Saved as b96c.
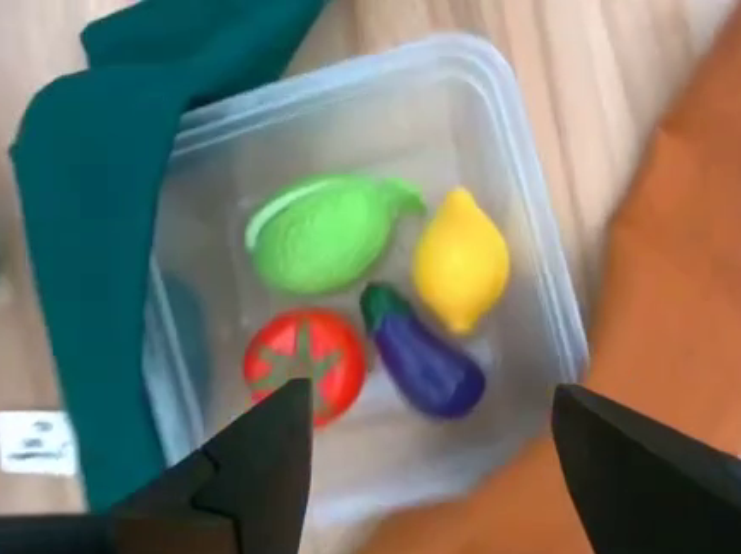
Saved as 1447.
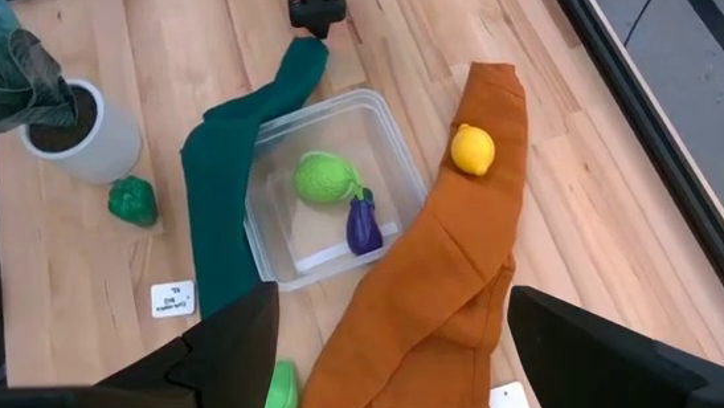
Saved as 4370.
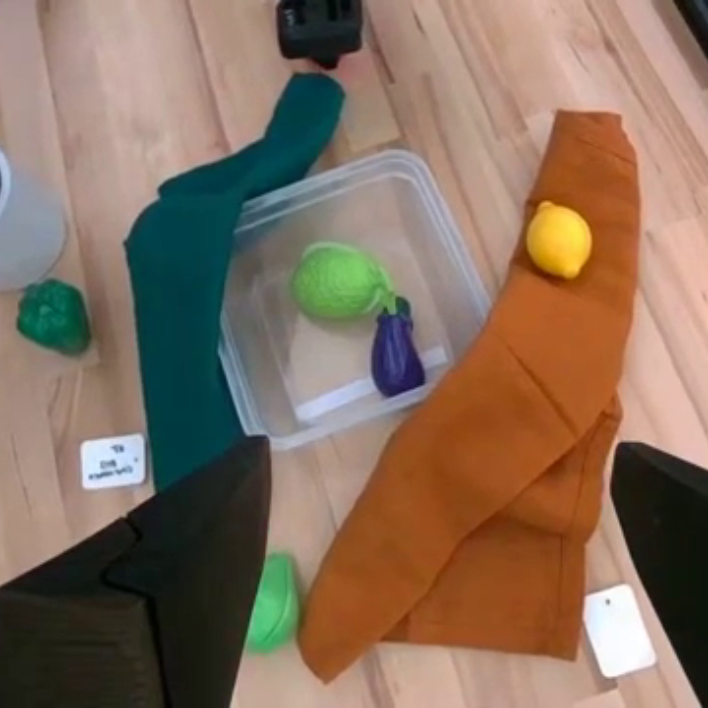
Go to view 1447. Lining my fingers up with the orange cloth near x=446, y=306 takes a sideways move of 3.0 inches right.
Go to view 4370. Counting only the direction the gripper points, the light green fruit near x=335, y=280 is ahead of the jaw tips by 13.0 inches.
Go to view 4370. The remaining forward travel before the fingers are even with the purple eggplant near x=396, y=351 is 12.2 inches.
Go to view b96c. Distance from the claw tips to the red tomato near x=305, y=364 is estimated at 5.3 inches.
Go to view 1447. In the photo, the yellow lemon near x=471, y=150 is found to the right of the gripper.
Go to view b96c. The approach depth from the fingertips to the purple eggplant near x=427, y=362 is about 5.1 inches.
